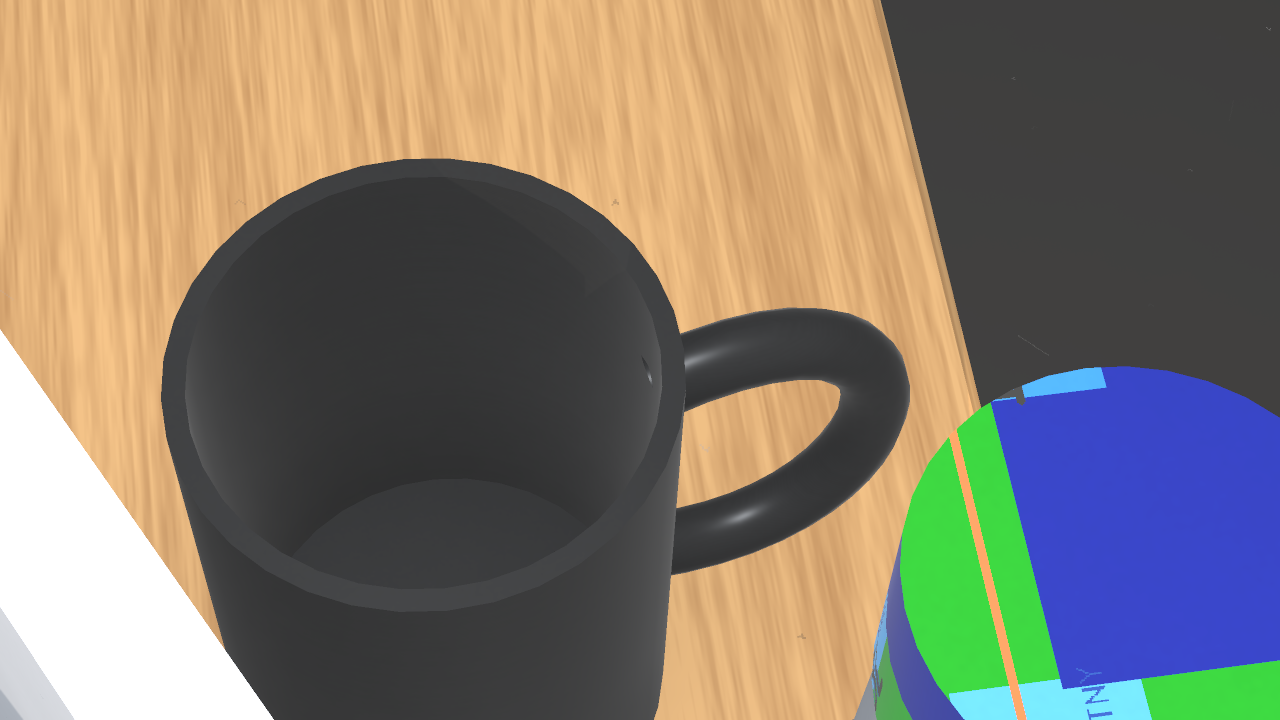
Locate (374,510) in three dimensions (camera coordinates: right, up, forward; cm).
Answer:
(-4.2, -2.4, 41.4)

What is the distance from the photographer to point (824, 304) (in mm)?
440

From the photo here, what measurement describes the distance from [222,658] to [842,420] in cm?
16.7

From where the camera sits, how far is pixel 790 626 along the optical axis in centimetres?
41.0

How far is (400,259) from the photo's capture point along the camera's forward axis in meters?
0.360

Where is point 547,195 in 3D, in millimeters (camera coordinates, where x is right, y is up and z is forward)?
(-12, 22, 342)

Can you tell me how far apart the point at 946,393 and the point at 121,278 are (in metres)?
0.140

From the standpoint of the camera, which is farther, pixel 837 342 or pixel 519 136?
pixel 519 136

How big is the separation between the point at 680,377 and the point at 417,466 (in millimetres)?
94

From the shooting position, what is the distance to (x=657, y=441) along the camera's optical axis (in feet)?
1.062

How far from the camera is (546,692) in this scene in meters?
0.342

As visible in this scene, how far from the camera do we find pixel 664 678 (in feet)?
1.328

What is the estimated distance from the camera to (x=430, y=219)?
13.85 inches

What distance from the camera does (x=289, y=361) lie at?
14.44 inches

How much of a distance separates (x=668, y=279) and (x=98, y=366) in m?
0.097

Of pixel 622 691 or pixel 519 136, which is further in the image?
pixel 519 136

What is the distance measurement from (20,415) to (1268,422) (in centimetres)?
11.7

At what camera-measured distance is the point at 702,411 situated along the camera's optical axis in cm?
42.9

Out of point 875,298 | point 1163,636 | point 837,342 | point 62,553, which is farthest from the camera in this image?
point 875,298

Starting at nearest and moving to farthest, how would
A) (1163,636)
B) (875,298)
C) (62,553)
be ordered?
(1163,636) → (62,553) → (875,298)

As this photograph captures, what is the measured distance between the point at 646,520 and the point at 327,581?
4.1 centimetres

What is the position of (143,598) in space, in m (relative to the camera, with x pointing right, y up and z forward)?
(-0.043, -0.021, 0.223)
